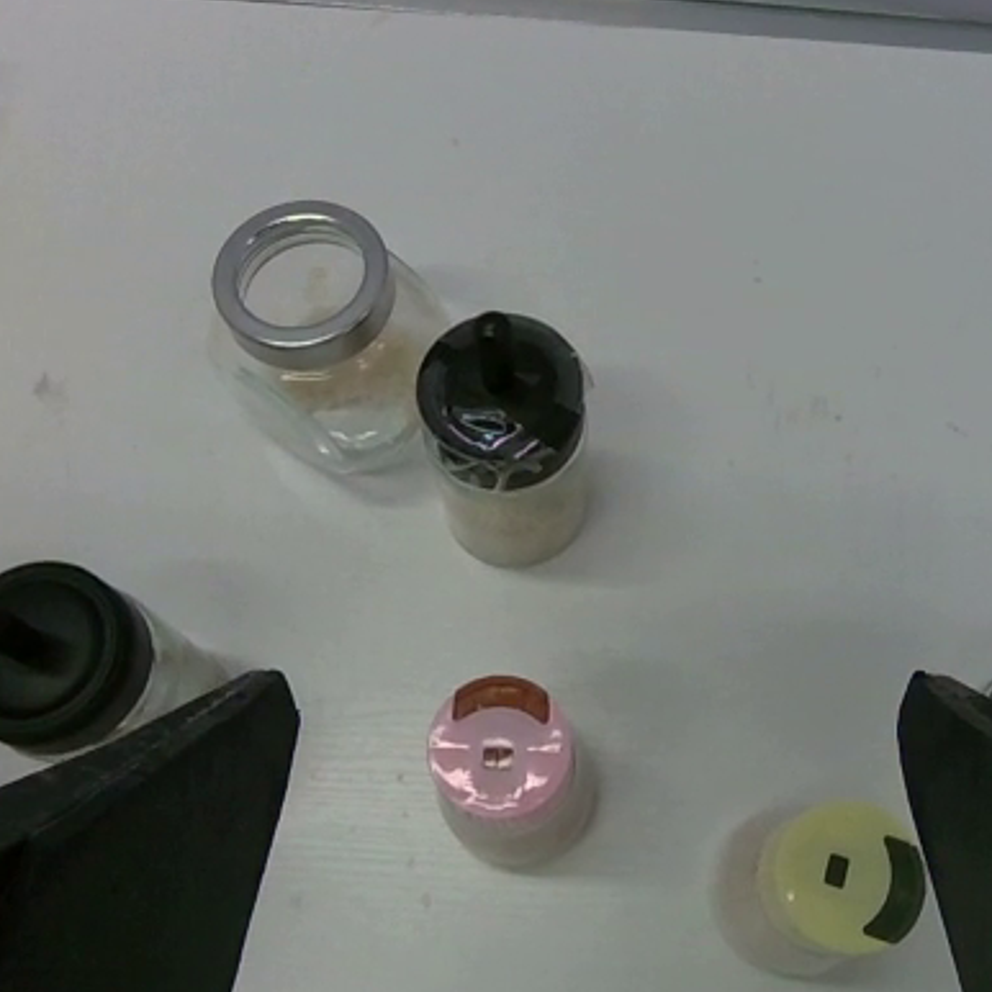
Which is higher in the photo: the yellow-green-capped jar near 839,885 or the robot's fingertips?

The robot's fingertips

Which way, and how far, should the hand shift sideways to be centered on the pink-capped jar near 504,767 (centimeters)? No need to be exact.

3 cm left

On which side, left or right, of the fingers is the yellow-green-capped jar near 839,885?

Right

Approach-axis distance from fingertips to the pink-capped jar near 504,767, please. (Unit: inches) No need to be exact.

3 in

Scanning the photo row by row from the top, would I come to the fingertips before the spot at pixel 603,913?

Yes

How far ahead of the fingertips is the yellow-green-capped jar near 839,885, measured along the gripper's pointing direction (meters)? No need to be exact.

0.04 m

